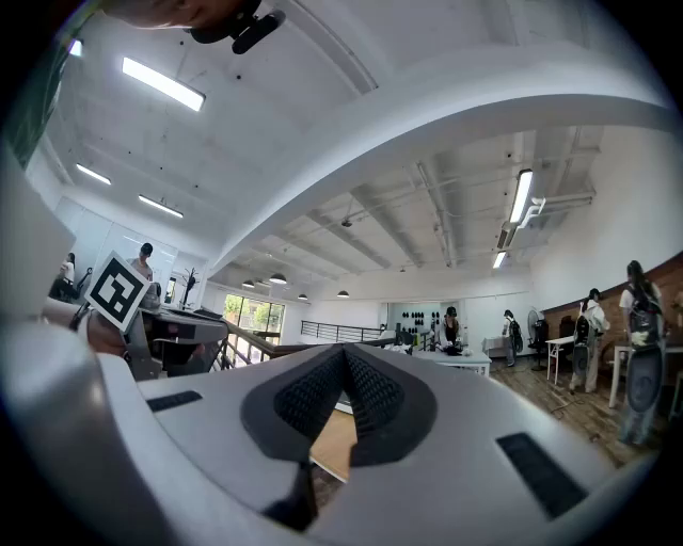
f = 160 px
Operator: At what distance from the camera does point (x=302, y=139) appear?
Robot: 2.0 meters
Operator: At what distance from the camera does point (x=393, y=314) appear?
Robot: 7.1 meters
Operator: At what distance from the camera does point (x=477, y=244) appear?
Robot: 3.8 meters
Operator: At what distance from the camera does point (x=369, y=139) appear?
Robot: 0.9 meters
